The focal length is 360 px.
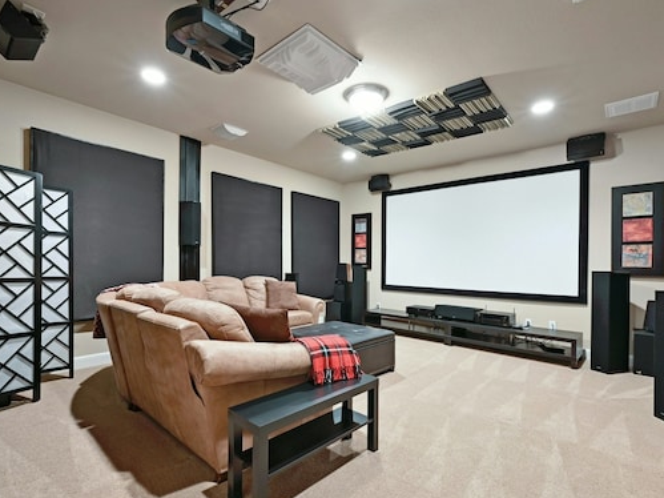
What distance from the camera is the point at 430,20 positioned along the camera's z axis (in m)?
2.26

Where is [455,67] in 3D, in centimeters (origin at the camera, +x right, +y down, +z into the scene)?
(93, -137, 277)

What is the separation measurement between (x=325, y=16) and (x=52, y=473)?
9.75 feet

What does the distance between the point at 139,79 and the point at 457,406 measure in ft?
12.1

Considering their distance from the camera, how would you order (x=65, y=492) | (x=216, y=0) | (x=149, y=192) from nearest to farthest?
(x=65, y=492) < (x=216, y=0) < (x=149, y=192)

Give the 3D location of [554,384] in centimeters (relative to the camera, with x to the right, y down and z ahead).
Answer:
(206, 126, 332)

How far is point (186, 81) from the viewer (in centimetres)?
301

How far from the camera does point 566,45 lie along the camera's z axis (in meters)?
2.51

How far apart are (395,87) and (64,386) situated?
385 cm

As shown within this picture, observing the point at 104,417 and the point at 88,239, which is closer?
the point at 104,417

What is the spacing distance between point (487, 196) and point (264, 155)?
3.18 m

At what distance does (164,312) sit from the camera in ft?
6.88

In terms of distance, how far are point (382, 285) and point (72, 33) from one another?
5.05 meters

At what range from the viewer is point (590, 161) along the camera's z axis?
4.29 meters

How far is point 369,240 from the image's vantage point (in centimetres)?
638

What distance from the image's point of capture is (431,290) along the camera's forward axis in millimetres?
5550

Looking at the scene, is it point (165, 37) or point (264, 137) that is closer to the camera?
point (165, 37)

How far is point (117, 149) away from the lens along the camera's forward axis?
3.77 meters

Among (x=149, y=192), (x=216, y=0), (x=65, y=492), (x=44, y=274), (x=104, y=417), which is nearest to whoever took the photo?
(x=65, y=492)

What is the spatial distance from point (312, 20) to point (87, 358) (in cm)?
369

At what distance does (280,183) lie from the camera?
18.5ft

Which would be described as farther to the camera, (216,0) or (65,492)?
(216,0)

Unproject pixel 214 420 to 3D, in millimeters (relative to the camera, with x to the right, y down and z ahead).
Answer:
(-577, 843, 1709)
